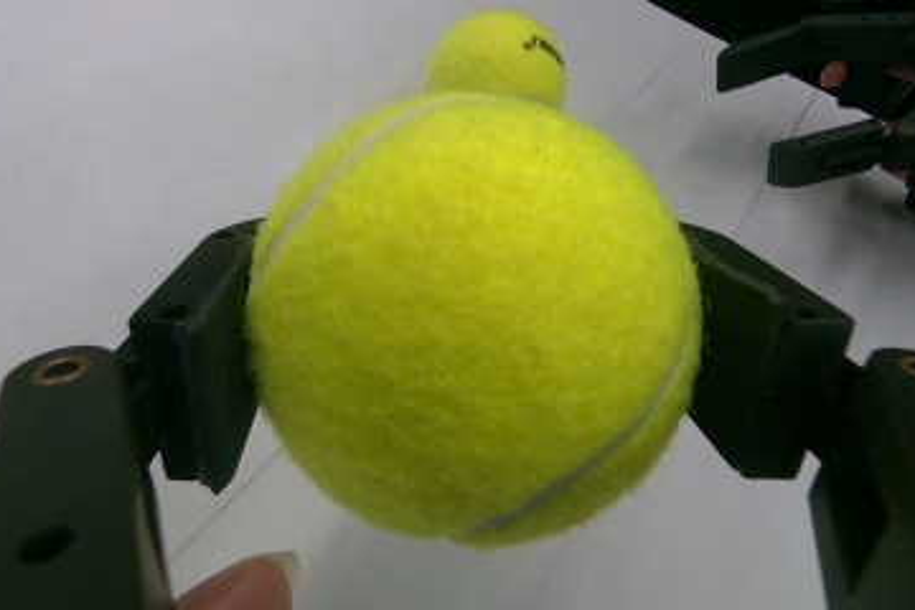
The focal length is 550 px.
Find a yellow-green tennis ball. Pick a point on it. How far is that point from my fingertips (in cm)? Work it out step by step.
Where the fingertips would meet: pixel (448, 281), depth ≈ 10.8 cm
Yellow-green tennis ball: pixel (474, 311), depth ≈ 7.1 cm
Ahead = object depth - fingertip depth = 7.1 - 10.8 = -3.7 cm
Right of the fingertips ≈ 0.2 cm
Down from the fingertips ≈ 0.5 cm
Total distance = √(ahead² + right² + down²) = √((-3.7)² + 0.2² + 0.5²) = 3.7 cm
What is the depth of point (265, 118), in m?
0.269
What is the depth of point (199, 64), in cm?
28.2
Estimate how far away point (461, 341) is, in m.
0.071
